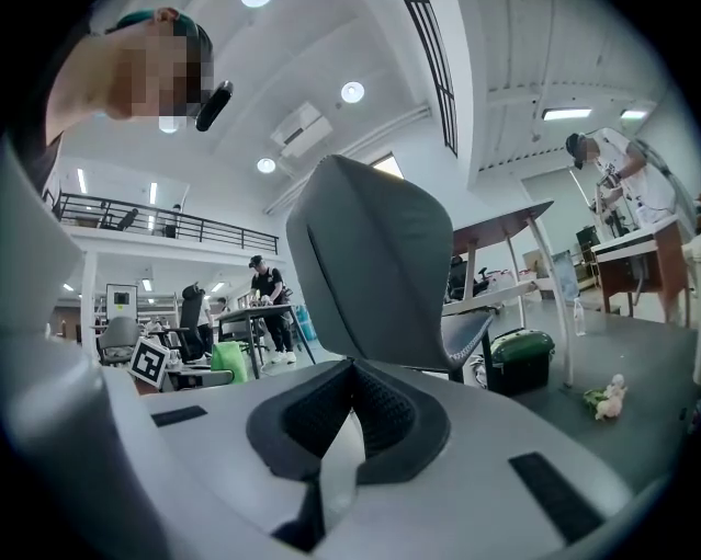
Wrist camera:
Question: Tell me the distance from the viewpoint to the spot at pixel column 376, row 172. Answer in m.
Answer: 0.237

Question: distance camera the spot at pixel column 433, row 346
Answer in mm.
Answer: 206

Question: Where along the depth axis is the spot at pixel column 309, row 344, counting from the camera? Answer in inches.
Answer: 124.4

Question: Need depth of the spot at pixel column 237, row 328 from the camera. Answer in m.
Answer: 2.155

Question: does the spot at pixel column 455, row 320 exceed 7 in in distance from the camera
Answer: yes

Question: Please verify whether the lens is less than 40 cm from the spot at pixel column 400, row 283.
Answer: yes

